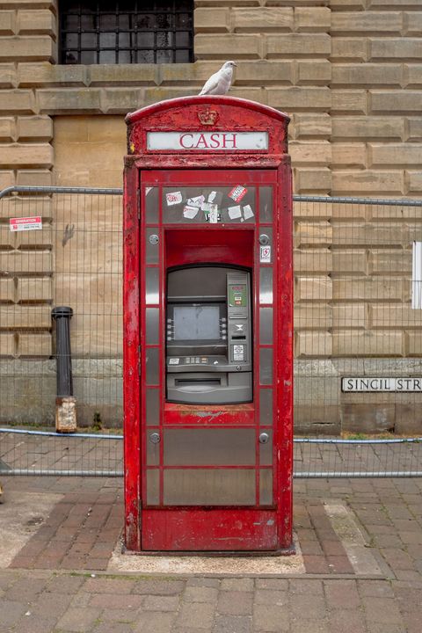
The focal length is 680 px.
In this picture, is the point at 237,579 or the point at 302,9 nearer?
the point at 237,579

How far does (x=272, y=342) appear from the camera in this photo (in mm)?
4309

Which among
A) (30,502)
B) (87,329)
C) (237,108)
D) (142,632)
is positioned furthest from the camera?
(87,329)

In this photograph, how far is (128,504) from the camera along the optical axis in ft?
14.3

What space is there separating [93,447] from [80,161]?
3531 millimetres

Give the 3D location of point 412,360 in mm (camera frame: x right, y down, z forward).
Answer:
(2417, 532, 8203)

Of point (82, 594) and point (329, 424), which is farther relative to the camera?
point (329, 424)

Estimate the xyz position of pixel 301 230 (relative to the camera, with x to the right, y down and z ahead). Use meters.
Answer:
(1.10, -1.04, 8.29)

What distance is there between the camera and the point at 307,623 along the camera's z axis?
141 inches

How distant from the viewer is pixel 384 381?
7.96m

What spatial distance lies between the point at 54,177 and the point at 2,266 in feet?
4.27

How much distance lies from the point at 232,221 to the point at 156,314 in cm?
75

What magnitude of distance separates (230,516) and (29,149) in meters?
5.69

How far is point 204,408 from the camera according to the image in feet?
14.3

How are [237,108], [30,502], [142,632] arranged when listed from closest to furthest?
[142,632] → [237,108] → [30,502]

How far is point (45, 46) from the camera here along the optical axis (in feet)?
27.4

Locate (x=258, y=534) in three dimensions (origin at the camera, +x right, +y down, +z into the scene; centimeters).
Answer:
(31, 140, 438)

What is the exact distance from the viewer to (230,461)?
4.37 m

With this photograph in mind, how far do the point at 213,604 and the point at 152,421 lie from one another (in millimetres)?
1149

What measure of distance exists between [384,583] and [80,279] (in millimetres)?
5024

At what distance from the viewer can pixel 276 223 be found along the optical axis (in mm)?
4277

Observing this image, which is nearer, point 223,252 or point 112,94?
point 223,252

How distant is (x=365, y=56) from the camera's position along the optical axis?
8.37 meters
